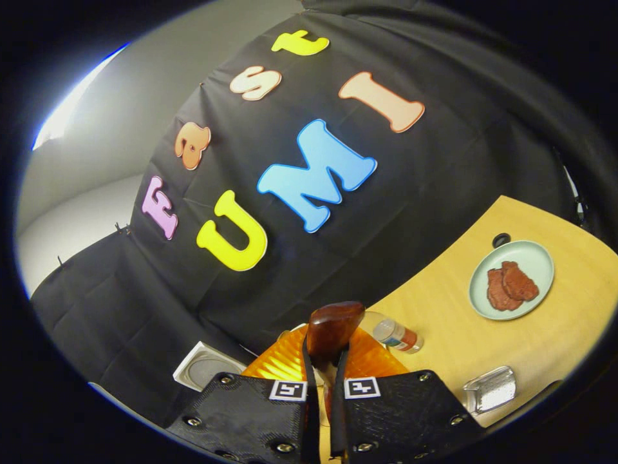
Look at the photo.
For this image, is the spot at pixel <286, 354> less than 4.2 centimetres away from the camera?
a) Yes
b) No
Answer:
b
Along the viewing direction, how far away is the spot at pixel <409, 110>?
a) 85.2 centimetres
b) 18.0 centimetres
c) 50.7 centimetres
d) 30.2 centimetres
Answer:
c
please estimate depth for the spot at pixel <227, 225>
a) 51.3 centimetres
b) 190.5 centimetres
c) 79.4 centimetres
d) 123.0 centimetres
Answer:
c
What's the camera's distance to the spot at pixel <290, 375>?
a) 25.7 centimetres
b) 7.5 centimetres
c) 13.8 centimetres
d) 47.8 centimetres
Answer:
b
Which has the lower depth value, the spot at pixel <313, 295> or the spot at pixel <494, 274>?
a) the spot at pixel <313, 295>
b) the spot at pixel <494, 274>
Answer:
b
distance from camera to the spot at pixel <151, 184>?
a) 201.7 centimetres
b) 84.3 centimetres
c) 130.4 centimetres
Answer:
b
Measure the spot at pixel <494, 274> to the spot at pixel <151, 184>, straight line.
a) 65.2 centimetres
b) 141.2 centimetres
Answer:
b
